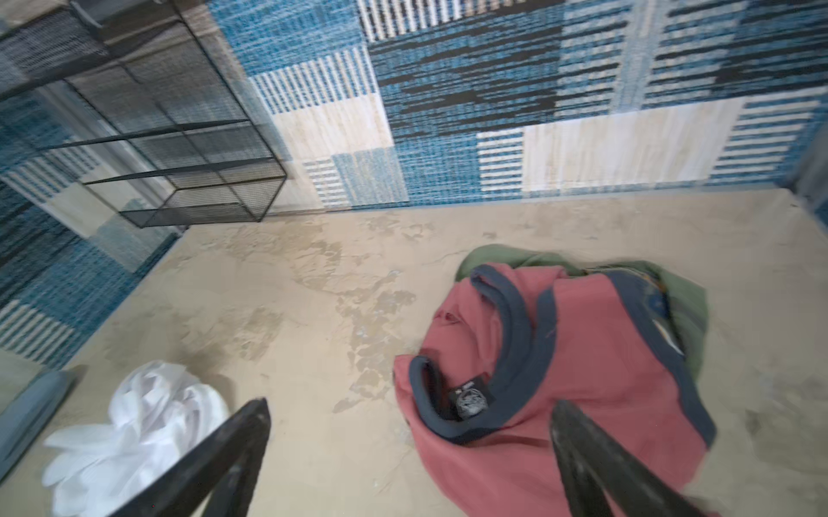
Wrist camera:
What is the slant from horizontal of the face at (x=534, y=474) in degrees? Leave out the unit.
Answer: 9
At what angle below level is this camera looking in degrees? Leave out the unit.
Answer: 46
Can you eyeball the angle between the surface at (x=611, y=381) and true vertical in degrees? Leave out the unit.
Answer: 60
